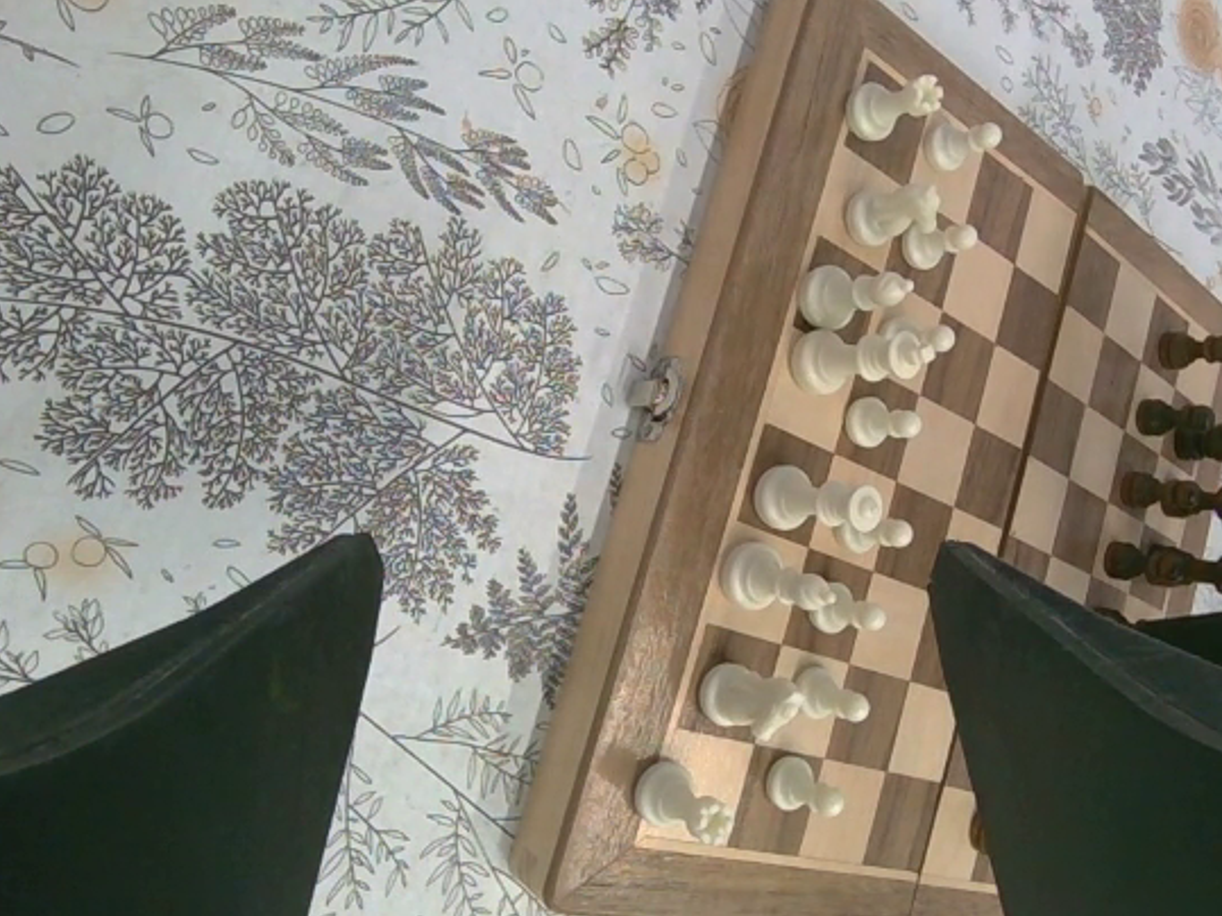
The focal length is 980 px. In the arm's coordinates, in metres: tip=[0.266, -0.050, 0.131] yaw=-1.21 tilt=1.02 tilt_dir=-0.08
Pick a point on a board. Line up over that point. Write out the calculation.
Board: pixel (878, 869)
Spot straight below the gripper: (395, 512)
Offset right in the picture ≈ 0.155 m
Offset up in the picture ≈ -0.124 m
Picture right, in the arm's axes = (cos(yaw), sin(yaw)) = (cos(-1.21), sin(-1.21)) = (0.353, -0.936)
Picture up, in the arm's axes = (-sin(yaw), cos(yaw)) = (0.936, 0.353)
Move = offset right · picture right + offset up · picture up = 0.155 · (0.353, -0.936) + (-0.124) · (0.936, 0.353) = (-0.061, -0.189) m
Target = tip + move = (0.266, -0.050) + (-0.061, -0.189) = (0.205, -0.239) m
Distance to move = √((-0.061)² + (-0.189)²) = 0.199 m
Lined up to begin with (within 0.02 m)? 0.199 ≥ 0.02, so no
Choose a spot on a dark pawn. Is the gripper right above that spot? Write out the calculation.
Dark pawn: pixel (1180, 348)
Spot straight below the gripper: (395, 512)
Offset right in the picture ≈ 0.321 m
Offset up in the picture ≈ 0.057 m
Picture right, in the arm's axes = (cos(yaw), sin(yaw)) = (cos(-1.21), sin(-1.21)) = (0.353, -0.936)
Picture up, in the arm's axes = (-sin(yaw), cos(yaw)) = (0.936, 0.353)
Move = offset right · picture right + offset up · picture up = 0.321 · (0.353, -0.936) + 0.057 · (0.936, 0.353) = (0.167, -0.280) m
Target = tip + move = (0.266, -0.050) + (0.167, -0.280) = (0.433, -0.330) m
Distance to move = √(0.167² + (-0.280)²) = 0.326 m
Lined up (within 0.02 m)? 0.326 ≥ 0.02, so no
